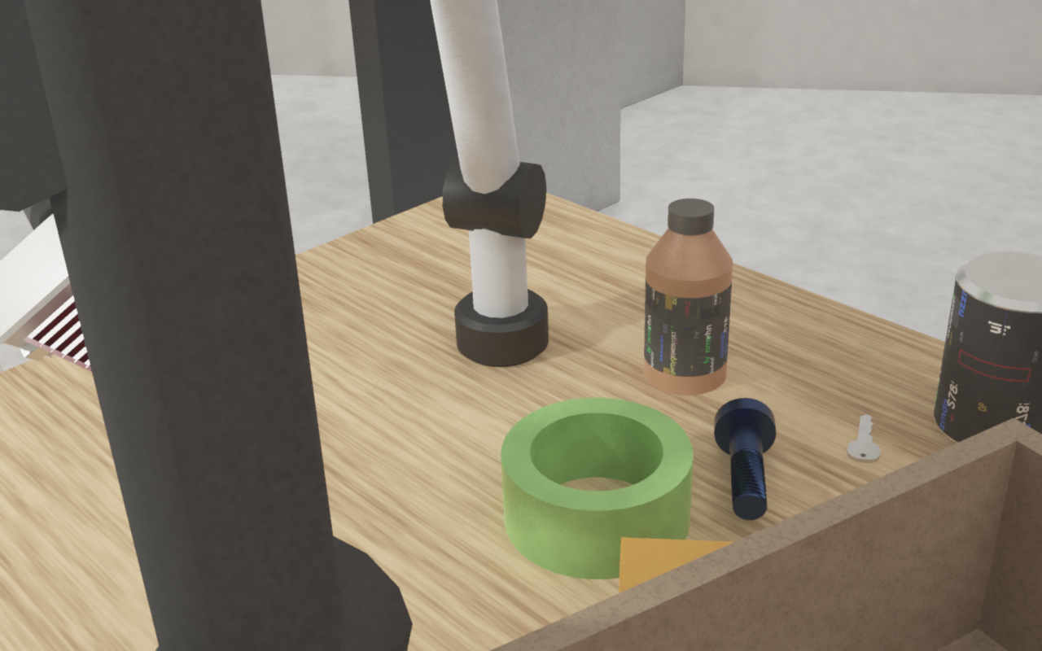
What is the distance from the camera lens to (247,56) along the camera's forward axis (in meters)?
0.294

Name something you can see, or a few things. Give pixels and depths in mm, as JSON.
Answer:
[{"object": "bottle", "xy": [687, 303], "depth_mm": 770}]

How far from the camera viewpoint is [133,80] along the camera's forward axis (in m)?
0.277

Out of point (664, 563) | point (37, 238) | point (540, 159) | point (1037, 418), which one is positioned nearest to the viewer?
point (37, 238)

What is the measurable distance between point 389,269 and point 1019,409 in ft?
1.655

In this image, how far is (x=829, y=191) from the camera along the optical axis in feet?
8.567

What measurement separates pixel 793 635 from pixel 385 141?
1.422 metres

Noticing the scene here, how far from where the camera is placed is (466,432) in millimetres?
777

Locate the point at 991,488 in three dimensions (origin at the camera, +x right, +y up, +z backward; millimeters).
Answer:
(220, -76, -552)

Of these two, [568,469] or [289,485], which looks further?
[568,469]

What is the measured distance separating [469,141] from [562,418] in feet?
0.635

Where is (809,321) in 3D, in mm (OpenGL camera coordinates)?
(217, 3, -887)

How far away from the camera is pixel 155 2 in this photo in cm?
27.1

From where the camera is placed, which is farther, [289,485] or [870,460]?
[870,460]

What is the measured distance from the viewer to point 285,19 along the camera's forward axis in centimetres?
340.6

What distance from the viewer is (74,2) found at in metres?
0.267

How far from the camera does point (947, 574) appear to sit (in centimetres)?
56.5

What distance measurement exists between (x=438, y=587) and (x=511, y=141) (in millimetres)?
295
